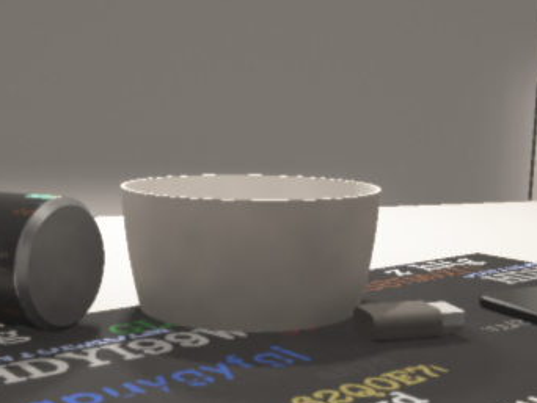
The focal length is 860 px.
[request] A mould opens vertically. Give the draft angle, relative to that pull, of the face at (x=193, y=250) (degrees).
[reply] 6
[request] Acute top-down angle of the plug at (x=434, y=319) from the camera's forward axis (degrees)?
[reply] 72
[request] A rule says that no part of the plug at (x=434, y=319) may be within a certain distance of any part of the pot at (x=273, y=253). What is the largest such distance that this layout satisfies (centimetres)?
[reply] 1.6
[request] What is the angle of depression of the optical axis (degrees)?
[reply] 7
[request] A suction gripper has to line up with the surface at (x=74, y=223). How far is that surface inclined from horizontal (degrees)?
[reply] 90
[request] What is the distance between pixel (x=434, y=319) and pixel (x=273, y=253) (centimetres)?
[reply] 9.3
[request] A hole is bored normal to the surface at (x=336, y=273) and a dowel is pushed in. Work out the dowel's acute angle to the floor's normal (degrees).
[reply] 81
